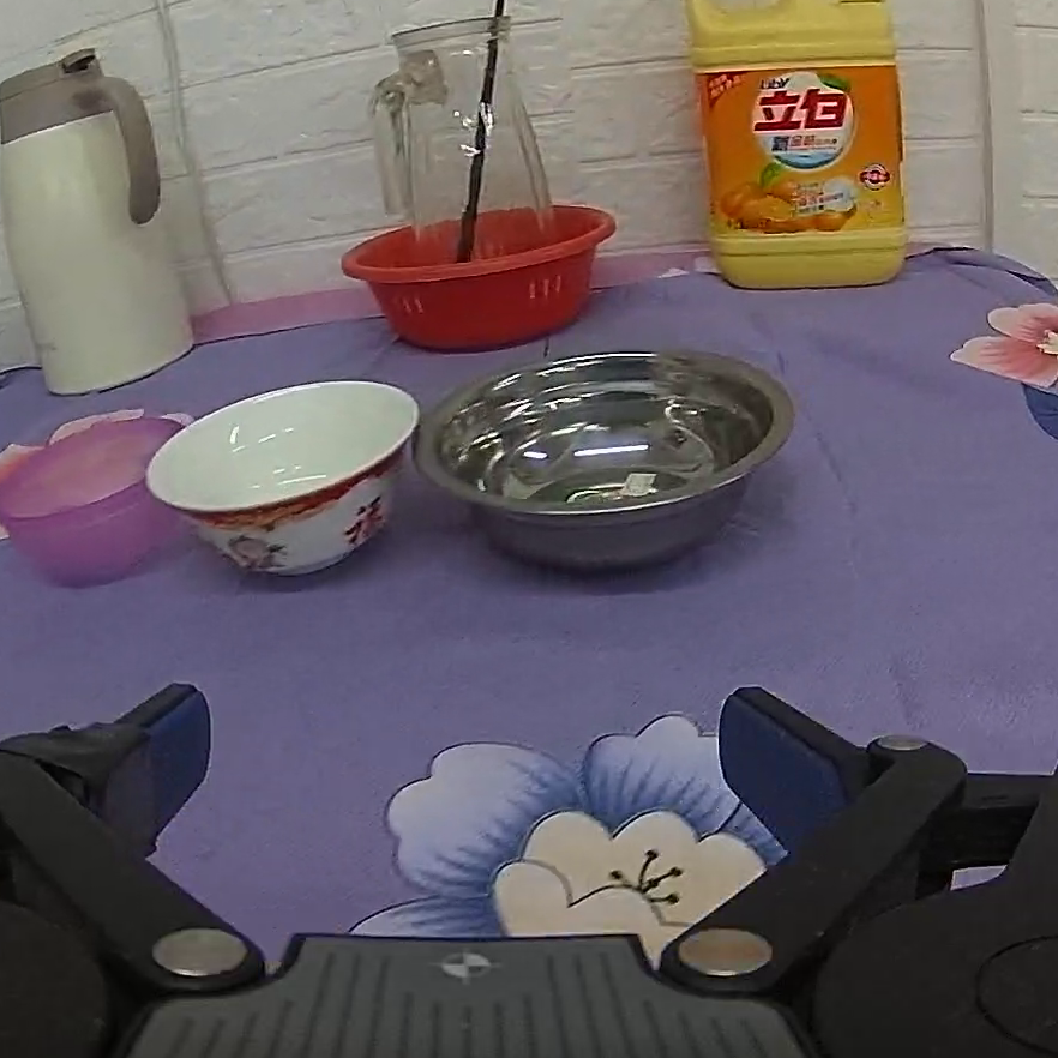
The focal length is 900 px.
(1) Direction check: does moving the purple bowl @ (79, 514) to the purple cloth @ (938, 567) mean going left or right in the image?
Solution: Right
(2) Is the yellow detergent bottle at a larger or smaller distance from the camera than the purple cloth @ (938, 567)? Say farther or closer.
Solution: Farther
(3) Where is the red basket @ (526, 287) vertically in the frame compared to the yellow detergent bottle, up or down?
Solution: Down
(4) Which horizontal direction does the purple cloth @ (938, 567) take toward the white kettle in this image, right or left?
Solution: Left
